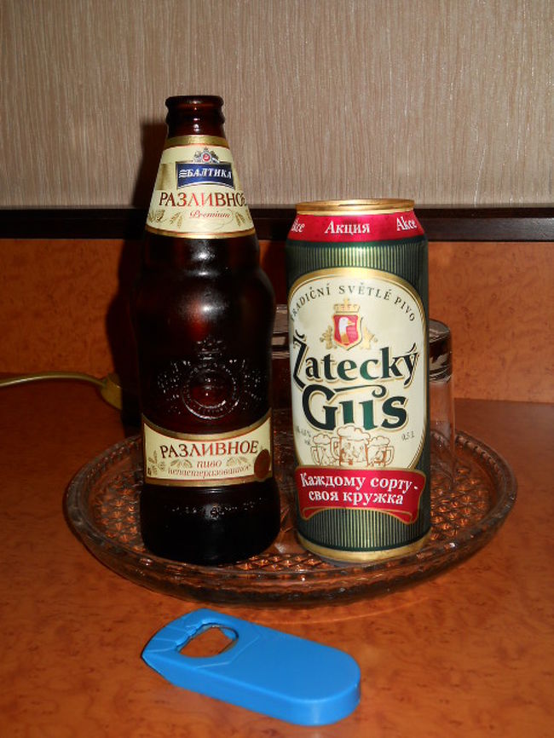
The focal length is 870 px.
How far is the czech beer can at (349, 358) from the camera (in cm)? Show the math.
Edges: (356, 201), (360, 561)
True span ≈ 17.4 cm
Apparent span = √((360 − 356)² + (561 − 201)²) = 360 px
Distance = focal length × true span / apparent span = 870 × 17.4 / 360 = 42.0 cm
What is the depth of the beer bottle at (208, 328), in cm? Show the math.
Edges: (197, 95), (211, 563)
True span ≈ 22.6 cm
Apparent span = √((211 − 197)² + (563 − 95)²) = 468 px
Distance = focal length × true span / apparent span = 870 × 22.6 / 468 = 42.0 cm
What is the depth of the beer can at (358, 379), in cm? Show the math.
Edges: (356, 201), (361, 562)
True span ≈ 17.5 cm
Apparent span = √((361 − 356)² + (562 − 201)²) = 361 px
Distance = focal length × true span / apparent span = 870 × 17.5 / 361 = 42.2 cm
